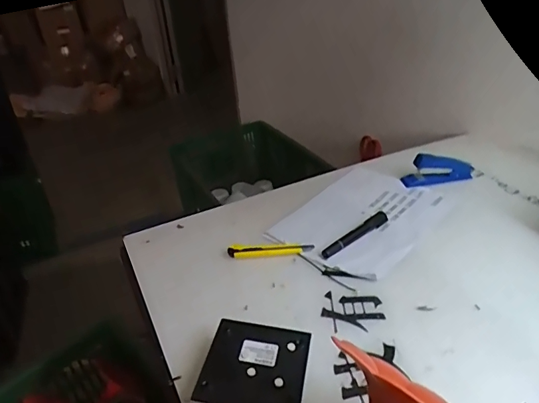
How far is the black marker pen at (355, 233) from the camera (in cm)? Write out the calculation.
Edge pixels: (322, 257), (386, 214)
True span across the line of sight ≈ 12.2 cm
Span in the image = √((386 − 322)² + (257 − 214)²) = 77 px
Focal length ≈ 450 px
Depth = focal length × true span / span in the image = 450 × 12.2 / 77 = 71.3 cm
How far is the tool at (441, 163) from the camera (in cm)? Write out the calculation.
Edge pixels: (400, 178), (473, 172)
True span across the line of sight ≈ 13.9 cm
Span in the image = √((473 − 400)² + (178 − 172)²) = 73 px
Depth = focal length × true span / span in the image = 450 × 13.9 / 73 = 85.7 cm
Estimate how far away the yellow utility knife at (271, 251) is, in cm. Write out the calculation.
Edge pixels: (227, 252), (310, 251)
True span across the line of sight ≈ 12.8 cm
Span in the image = √((310 − 227)² + (252 − 251)²) = 83 px
Depth = focal length × true span / span in the image = 450 × 12.8 / 83 = 69.4 cm
